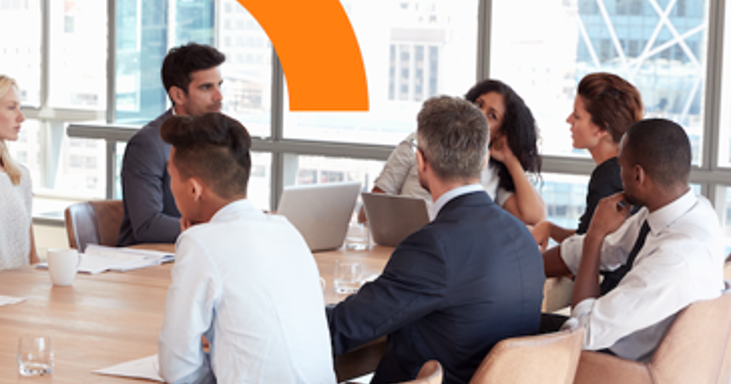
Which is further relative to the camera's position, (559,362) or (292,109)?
(292,109)

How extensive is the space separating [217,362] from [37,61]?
5877mm

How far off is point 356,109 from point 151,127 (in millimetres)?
2685

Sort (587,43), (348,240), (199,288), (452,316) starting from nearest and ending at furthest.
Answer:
(199,288)
(452,316)
(348,240)
(587,43)

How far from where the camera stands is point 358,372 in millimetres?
3643

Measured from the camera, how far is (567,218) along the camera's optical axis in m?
7.08

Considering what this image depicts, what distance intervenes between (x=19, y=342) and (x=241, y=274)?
0.56 metres

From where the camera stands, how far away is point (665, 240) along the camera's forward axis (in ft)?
12.0

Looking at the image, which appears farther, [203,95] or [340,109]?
[340,109]

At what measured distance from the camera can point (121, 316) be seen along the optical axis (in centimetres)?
343

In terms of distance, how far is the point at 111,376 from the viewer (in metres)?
2.83

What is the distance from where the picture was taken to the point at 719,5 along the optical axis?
6709 millimetres

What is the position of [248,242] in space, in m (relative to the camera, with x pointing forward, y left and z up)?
(2.80, 0.26, -0.11)

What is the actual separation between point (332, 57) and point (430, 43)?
23.9 inches

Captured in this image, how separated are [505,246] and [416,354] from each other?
1.19 ft

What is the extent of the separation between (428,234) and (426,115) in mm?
351

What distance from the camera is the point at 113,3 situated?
25.5 feet

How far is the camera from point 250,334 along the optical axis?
277cm

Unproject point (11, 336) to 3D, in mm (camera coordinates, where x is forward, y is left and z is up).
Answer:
(3147, 889, -364)

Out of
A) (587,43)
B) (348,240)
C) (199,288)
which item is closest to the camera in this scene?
(199,288)

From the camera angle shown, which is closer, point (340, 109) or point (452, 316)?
point (452, 316)

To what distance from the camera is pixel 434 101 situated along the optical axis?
3537 mm

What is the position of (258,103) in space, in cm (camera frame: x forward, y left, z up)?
(761, 65, 53)
